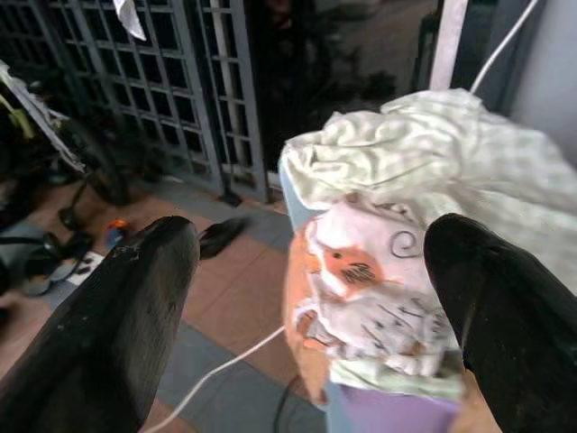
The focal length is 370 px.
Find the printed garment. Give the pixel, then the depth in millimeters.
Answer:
[361, 280], 291 millimeters

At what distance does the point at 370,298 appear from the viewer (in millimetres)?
274

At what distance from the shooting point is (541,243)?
0.284 m

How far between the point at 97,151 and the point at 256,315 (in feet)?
2.204

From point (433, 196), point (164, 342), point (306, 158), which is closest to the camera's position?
point (164, 342)

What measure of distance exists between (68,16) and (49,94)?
25.9 cm

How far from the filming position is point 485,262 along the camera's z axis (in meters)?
0.076

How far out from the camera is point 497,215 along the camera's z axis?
0.309 meters

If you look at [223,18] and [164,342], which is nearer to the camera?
[164,342]

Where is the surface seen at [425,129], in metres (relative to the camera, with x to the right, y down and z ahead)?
(0.146, -0.093, 0.402)

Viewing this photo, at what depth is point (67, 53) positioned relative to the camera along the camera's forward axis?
123.0cm

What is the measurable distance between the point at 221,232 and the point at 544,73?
838mm

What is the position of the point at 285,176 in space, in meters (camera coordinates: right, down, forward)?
(-0.009, -0.047, 0.457)

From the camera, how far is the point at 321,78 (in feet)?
3.346

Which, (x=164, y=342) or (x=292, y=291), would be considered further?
(x=292, y=291)

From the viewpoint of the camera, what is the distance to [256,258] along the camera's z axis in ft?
3.386

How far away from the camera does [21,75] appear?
1.089 metres

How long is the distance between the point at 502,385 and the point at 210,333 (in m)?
0.894
